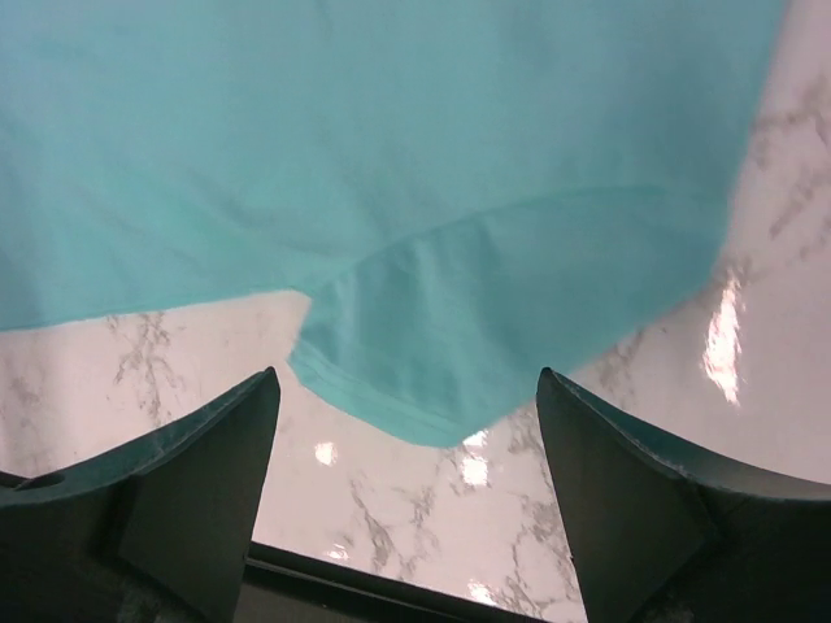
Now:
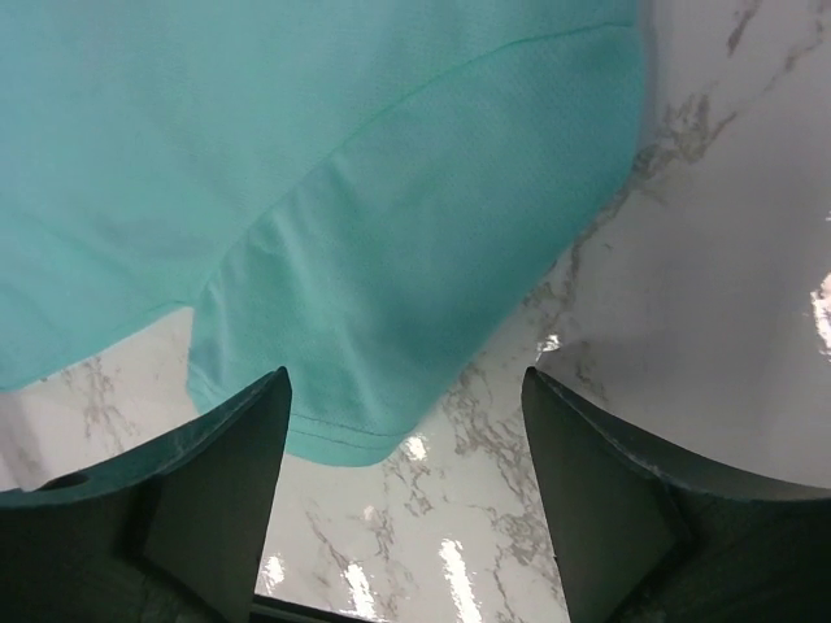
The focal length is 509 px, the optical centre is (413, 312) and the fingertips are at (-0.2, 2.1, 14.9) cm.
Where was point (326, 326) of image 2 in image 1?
[443, 337]
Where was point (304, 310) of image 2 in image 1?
[425, 321]
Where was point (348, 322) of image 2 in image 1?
[464, 339]
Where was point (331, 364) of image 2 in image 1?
[439, 366]
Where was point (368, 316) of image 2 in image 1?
[483, 338]
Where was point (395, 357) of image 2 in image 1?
[499, 371]
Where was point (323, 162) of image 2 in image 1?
[475, 217]
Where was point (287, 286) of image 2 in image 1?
[413, 299]
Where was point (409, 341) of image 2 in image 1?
[513, 362]
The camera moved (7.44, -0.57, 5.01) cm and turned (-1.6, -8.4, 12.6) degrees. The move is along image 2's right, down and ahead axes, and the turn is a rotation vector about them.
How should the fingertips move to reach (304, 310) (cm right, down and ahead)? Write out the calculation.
Same point in image 1: (425, 321)
Lens distortion: small
With the camera's turn undone = (425, 321) rotated by (1.6, 8.4, -12.6) degrees = (500, 296)
Shift in x = 500 - 304 = 196 px
Pixels from centre = 500 - 413 = 87 px
Depth = (focal length · move right - pixels from centre · move ahead) / shift = (509 · 7.44 - 87 · 5.01) / 196 = (3786.96 - 435.87) / 196 = 3351.09 / 196 = 17.1 cm
Right of the camera = (x - centre x) · depth / focal length = (304 - 413) · 17.1 / 509 = -3.7 cm
Down from the camera = (y - centre y) · depth / focal length = (310 - 312) · 17.1 / 509 = -0.1 cm
Offset = (right, down, depth) - fingertips = (-3.7, -0.1, 17.1) - (-0.2, 2.1, 14.9) = (-3.5, -2.2, 2.2) cm
Between the fingers? no
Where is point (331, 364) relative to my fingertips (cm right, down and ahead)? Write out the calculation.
Same point in image 1: (439, 366)
Lens distortion: small
With the camera's turn undone = (439, 366) rotated by (1.6, 8.4, -12.6) degrees = (524, 337)
Shift in x = 524 - 331 = 193 px
Pixels from centre = 524 - 413 = 111 px
Depth = (focal length · move right - pixels from centre · move ahead) / shift = (509 · 7.44 - 111 · 5.01) / 193 = (3786.96 - 556.11) / 193 = 3230.85 / 193 = 16.7 cm
Right of the camera = (x - centre x) · depth / focal length = (331 - 413) · 16.7 / 509 = -2.7 cm
Down from the camera = (y - centre y) · depth / focal length = (364 - 312) · 16.7 / 509 = 1.7 cm
Offset = (right, down, depth) - fingertips = (-2.7, 1.7, 16.7) - (-0.2, 2.1, 14.9) = (-2.5, -0.4, 1.8) cm
Between the fingers? maybe
